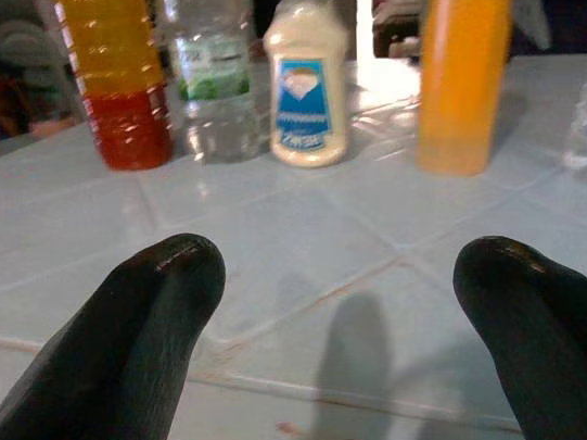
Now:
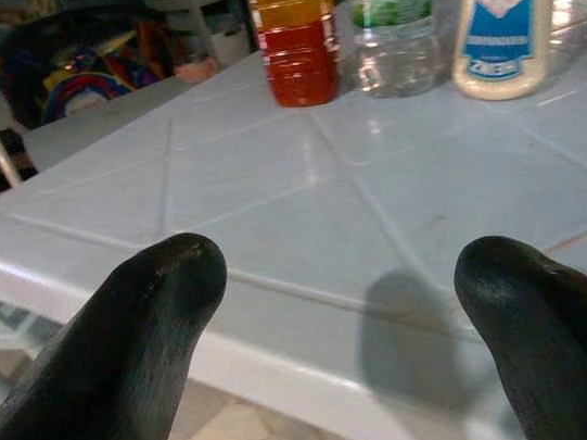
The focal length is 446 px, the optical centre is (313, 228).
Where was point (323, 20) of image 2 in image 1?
[149, 91]
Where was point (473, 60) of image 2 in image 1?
[284, 133]
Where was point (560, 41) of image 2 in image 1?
[369, 119]
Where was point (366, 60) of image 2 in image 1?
[191, 129]
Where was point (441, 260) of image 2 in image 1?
[222, 315]
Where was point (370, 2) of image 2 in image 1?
[190, 79]
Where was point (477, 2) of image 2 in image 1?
[281, 85]
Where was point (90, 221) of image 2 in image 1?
out of view
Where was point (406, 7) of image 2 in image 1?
[223, 84]
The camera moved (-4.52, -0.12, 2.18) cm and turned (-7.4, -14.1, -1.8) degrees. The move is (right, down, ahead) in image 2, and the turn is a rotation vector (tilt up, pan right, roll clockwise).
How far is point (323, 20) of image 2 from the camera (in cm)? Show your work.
Same point in image 1: (149, 91)
Lens distortion: small
With the camera's turn undone = (149, 91) rotated by (7.4, 14.1, 1.8) degrees = (266, 31)
Disparity in x = 266 - 323 = -57 px
Pixels from centre = 266 - 313 = -47 px
Depth = (focal length * move right - pixels from centre * move ahead) / disparity = (446 * (-4.52) - (-47) * 2.18) / (-57) = (-2015.92 - (-102.46)) / (-57) = -1913.46 / (-57) = 33.6 cm
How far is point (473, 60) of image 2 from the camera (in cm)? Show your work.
Same point in image 1: (284, 133)
Lens distortion: small
With the camera's turn undone = (284, 133) rotated by (7.4, 14.1, 1.8) degrees = (400, 69)
Disparity in x = 400 - 473 = -73 px
Pixels from centre = 400 - 313 = 87 px
Depth = (focal length * move right - pixels from centre * move ahead) / disparity = (446 * (-4.52) - 87 * 2.18) / (-73) = (-2015.92 - 189.66) / (-73) = -2205.58 / (-73) = 30.2 cm
